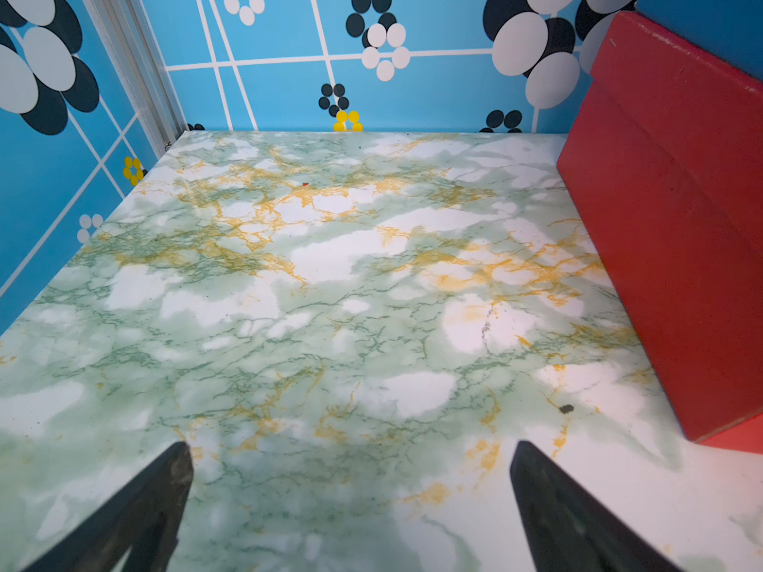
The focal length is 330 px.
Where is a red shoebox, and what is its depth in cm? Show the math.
Pixel: (676, 163)
Edges: (676, 36), (676, 414)
Size in the image = 414 − 36 = 378 px
Real size ≈ 19.7 cm
Distance = focal length × real size ÷ size in the image = 330 × 19.7 ÷ 378 = 17.2 cm
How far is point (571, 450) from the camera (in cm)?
16.0
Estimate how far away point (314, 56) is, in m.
0.37
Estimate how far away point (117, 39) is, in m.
0.36
